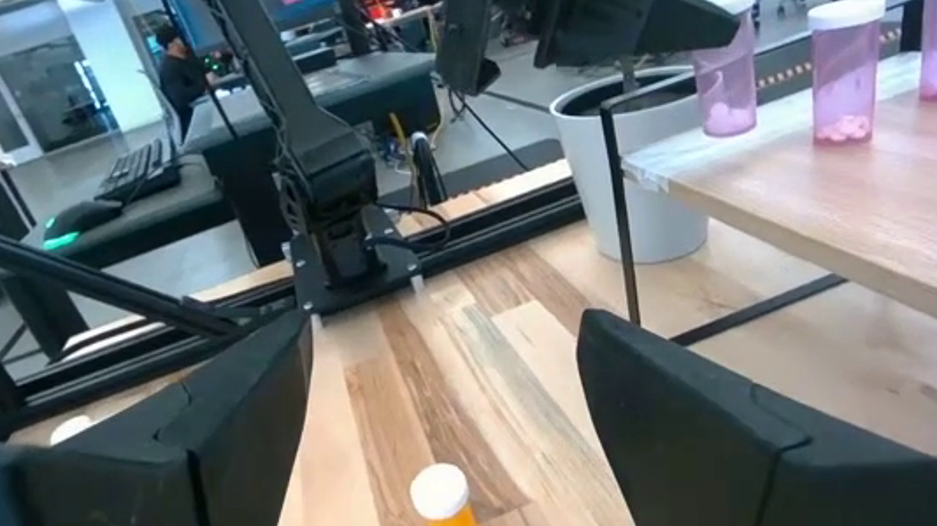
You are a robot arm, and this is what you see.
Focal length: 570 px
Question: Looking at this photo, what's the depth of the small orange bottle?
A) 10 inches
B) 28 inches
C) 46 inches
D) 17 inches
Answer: A

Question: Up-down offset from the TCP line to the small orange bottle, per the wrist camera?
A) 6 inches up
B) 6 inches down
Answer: B

